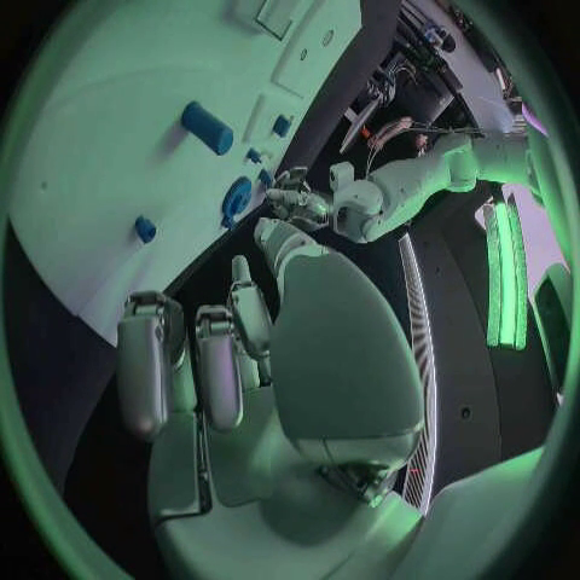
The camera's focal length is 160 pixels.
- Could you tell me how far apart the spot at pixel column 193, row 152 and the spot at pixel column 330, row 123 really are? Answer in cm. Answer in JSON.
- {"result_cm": 52.2}
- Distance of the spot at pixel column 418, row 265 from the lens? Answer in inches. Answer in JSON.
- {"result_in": 67.1}
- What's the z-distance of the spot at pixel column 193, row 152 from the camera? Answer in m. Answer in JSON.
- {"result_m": 0.106}
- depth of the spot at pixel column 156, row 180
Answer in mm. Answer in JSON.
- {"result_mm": 86}
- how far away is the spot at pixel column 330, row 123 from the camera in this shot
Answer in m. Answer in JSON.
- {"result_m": 0.422}
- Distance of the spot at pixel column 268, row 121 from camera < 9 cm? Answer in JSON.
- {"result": false}
